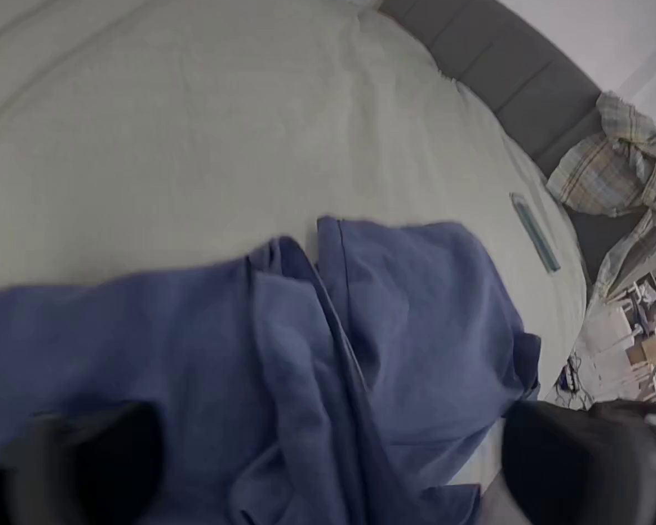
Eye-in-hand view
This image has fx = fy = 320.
**Question:** Please report the distance between the lens and the point at x=363, y=94. Give it in inches.
**Answer:** 14.7

**Question:** What's the camera depth reading for the point at x=234, y=11 (inches)?
**Answer:** 13.5

**Question:** Say which is more distant from the camera: the point at x=183, y=128 or the point at x=196, y=361.
**Answer:** point at x=183, y=128

**Question:** I'd like to know which is nearer the camera: the point at x=343, y=199 or the point at x=340, y=226.
**Answer:** point at x=340, y=226

**Question:** What is the distance between the camera and the point at x=226, y=188 (inches)?
**Answer:** 8.0

